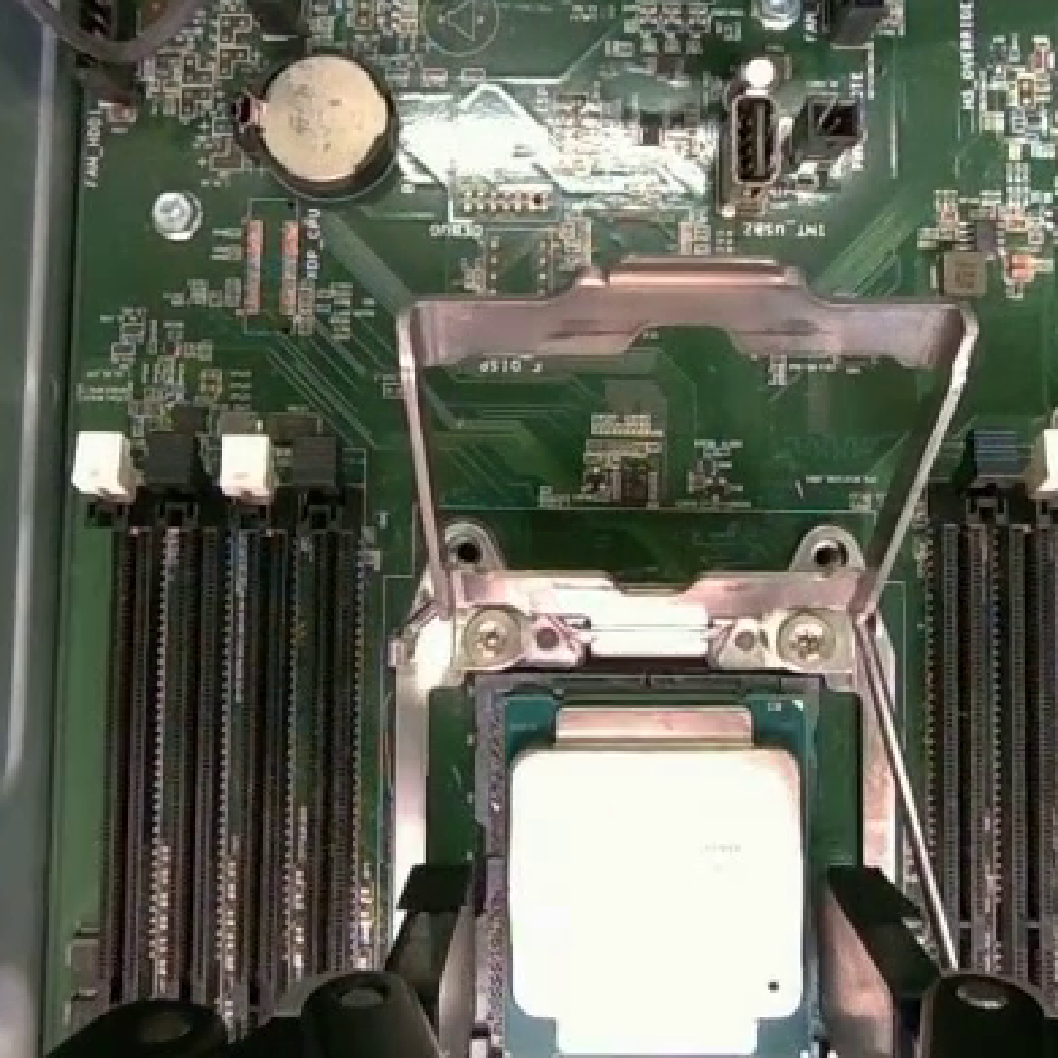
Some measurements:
Input: Give me the width of the coin battery at (321, 120), please. Answer in cm.
Output: I'd put it at 2.4 cm.
Input: Where along the depth axis is the thin locking lever at (915, 820), counting from the camera? Answer in cm.
Output: 15.2 cm, roughly.
Input: I need the actual distance from the coin battery at (321, 120) to the thin locking lever at (915, 820), not the on-screen one. Answer in cm.
Output: Approximately 13.5 cm.
Input: Where along the depth axis is the coin battery at (321, 120), counting from the camera? Answer in cm.
Output: Estimated at 16.4 cm.
